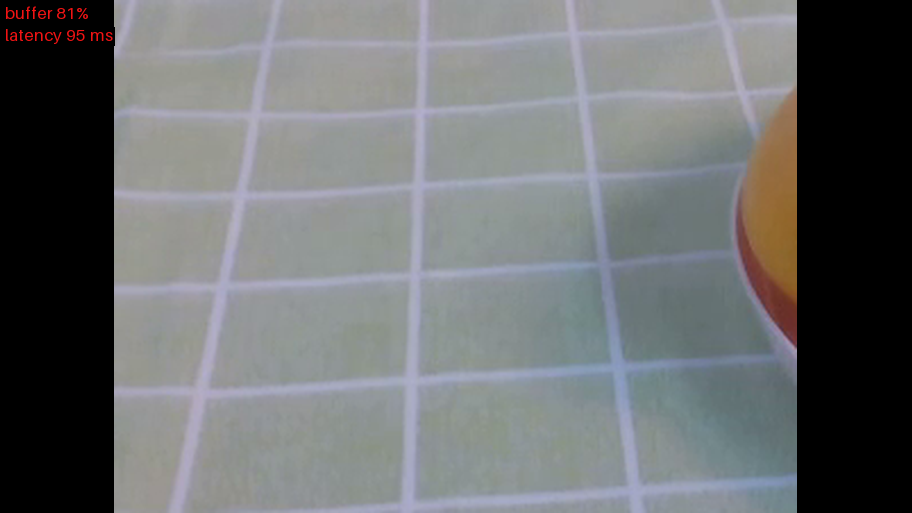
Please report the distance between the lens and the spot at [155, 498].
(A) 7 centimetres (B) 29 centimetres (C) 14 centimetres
B
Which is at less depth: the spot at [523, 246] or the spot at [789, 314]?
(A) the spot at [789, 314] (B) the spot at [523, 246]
A
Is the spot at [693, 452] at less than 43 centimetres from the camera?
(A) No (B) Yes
B
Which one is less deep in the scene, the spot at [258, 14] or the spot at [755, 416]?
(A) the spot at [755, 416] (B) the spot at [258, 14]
A
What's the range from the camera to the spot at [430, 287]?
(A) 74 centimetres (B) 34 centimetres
B
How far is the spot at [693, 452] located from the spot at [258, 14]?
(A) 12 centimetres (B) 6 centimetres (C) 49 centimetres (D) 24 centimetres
D
